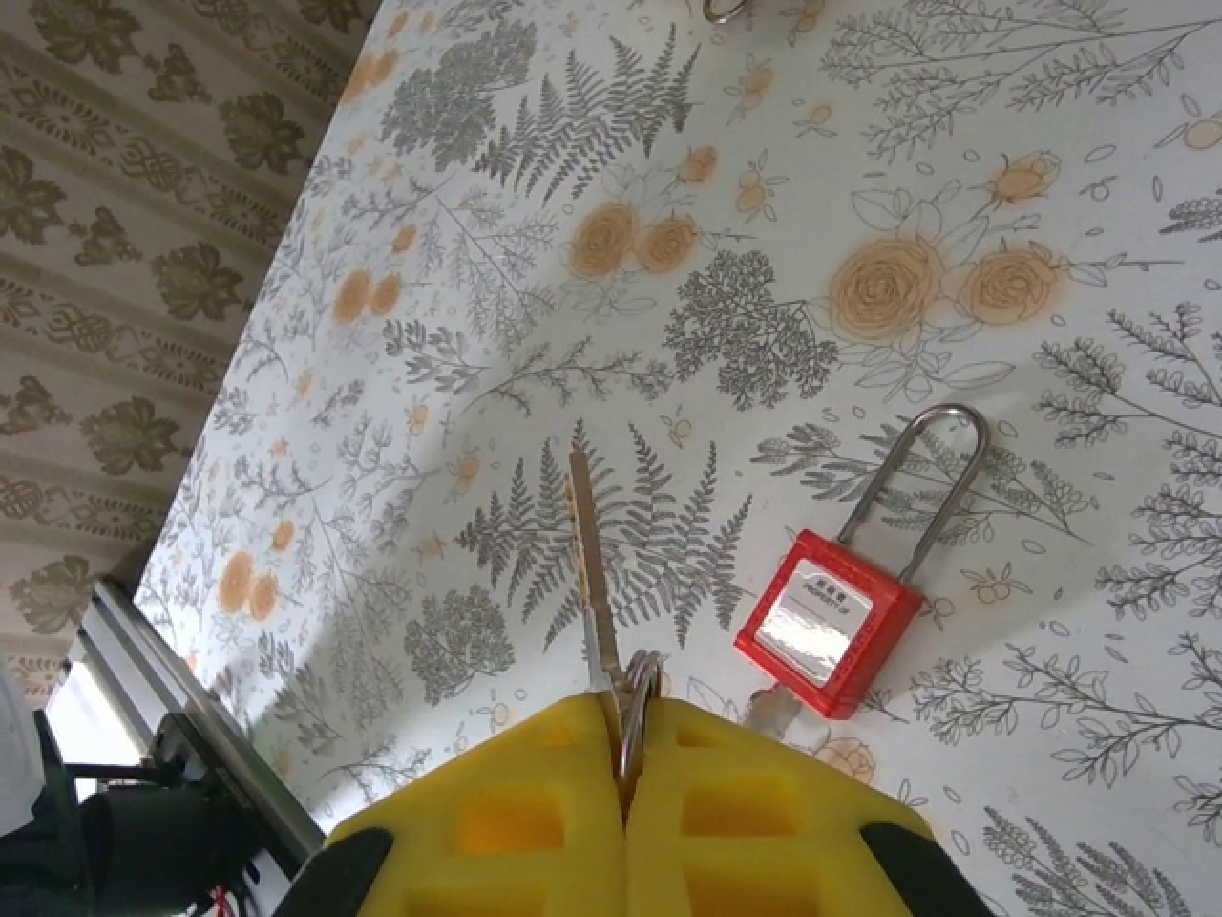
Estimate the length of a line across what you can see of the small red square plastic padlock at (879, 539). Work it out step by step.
Physical size ≈ 10.4 cm
Edges: (787, 684), (964, 407)
Size in the image = √((964 − 787)² + (684 − 407)²) = 329 px
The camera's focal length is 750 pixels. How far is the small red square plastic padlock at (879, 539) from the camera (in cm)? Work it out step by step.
Distance = focal length × physical size ÷ size in the image = 750 × 10.4 ÷ 329 = 23.7 cm
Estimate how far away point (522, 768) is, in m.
0.074
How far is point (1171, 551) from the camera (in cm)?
19.5
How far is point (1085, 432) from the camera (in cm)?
21.5
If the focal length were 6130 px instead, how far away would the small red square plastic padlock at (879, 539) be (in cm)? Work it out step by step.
Distance = focal length × physical size ÷ size in the image = 6130 × 10.4 ÷ 329 = 193.8 cm
